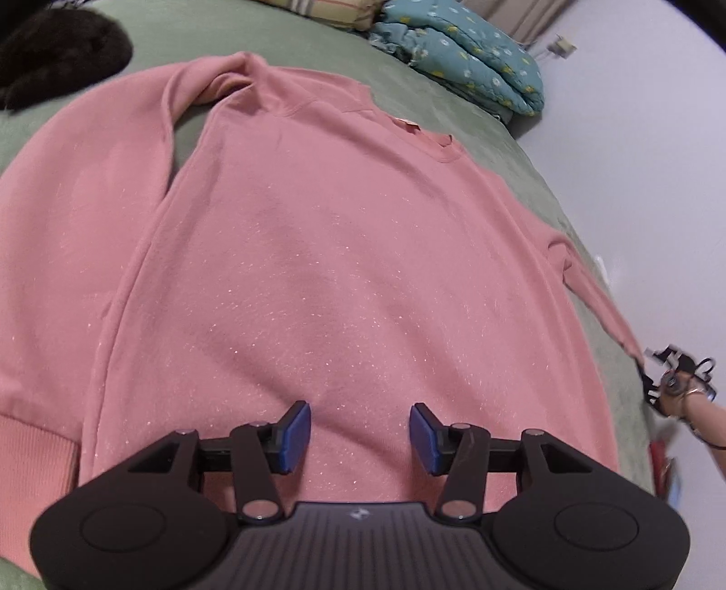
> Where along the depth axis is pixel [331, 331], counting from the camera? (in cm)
Around 16.5 cm
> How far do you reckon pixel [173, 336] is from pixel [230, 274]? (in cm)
Around 4.2 cm
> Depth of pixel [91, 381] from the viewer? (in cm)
Around 10.2 cm
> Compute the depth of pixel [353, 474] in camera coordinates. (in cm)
Around 13.9 cm
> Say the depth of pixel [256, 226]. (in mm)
Around 175 mm
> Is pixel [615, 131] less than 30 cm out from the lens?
No
